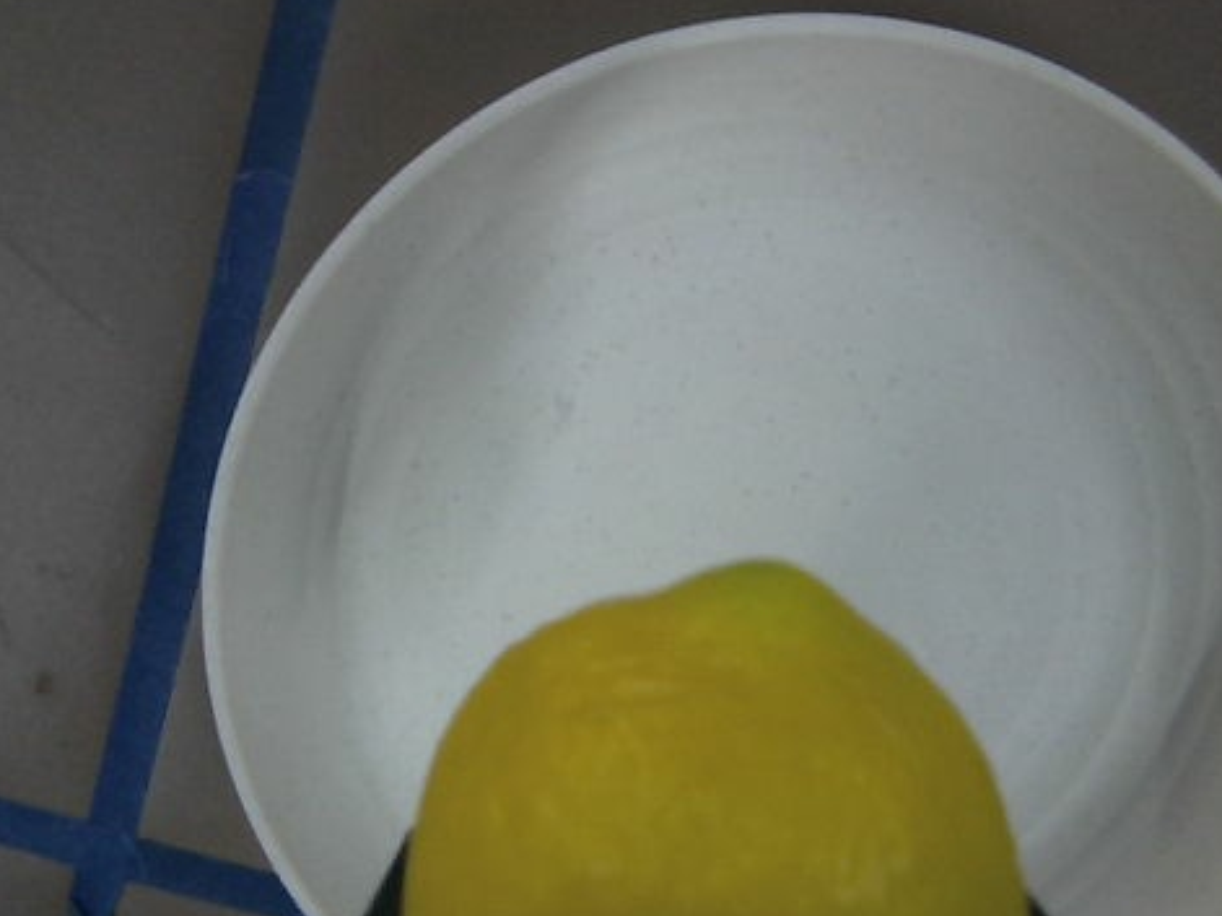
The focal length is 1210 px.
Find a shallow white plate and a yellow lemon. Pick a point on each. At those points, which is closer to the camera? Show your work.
Shallow white plate: pixel (854, 299), depth: about 21.4 cm
Yellow lemon: pixel (714, 839), depth: about 12.2 cm
Compare the depths: 12.2 < 21.4
Closer to the camera: yellow lemon
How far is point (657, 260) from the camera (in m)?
0.212
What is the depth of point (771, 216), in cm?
21.1
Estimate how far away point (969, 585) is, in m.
0.226
